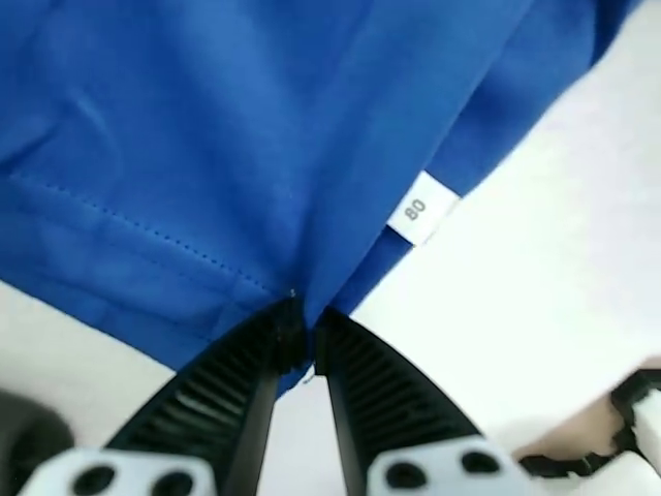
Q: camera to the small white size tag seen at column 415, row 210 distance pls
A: Somewhere near 4.8 in.
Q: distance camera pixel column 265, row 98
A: Estimated at 4.2 in.
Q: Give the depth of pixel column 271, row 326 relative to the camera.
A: The camera is 4.7 in from pixel column 271, row 326.
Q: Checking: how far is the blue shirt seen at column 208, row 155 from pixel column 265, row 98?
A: The distance is about 0.8 in.
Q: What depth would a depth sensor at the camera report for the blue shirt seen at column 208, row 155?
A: About 4.5 in.
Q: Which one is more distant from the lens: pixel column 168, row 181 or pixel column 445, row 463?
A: Pixel column 168, row 181 is deeper.
